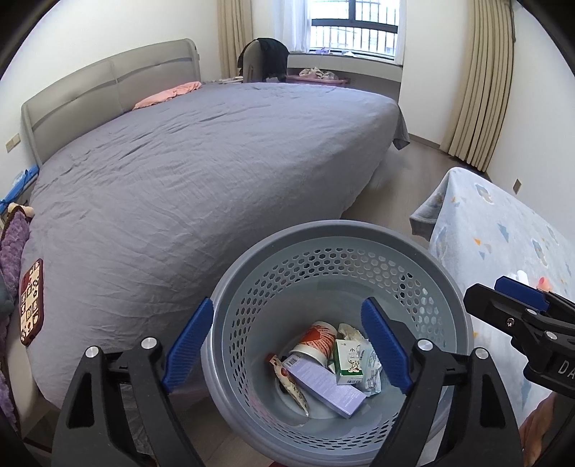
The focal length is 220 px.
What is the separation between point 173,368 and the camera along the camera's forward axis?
0.205ft

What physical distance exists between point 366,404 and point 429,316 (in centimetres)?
19.5

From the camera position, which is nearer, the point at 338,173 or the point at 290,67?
the point at 338,173

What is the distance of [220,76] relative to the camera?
221.0cm

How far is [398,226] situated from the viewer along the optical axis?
3.233 feet

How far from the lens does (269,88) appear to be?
3.653ft

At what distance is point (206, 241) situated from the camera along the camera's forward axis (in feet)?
0.86

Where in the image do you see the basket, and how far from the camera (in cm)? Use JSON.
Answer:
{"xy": [359, 233], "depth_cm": 26.2}

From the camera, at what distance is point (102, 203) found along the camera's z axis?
29.2cm

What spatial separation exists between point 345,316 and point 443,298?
0.20 meters

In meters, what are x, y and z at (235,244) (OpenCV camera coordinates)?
(-0.071, 0.005, 0.292)

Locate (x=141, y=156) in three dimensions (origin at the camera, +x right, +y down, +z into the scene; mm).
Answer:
(-362, -207, 425)

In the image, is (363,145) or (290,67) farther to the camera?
(290,67)

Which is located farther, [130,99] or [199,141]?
[130,99]

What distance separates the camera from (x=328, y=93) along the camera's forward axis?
3.084 ft

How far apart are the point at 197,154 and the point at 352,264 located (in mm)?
348

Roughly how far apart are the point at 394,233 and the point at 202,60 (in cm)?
297.2

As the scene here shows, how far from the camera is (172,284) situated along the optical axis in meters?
0.23
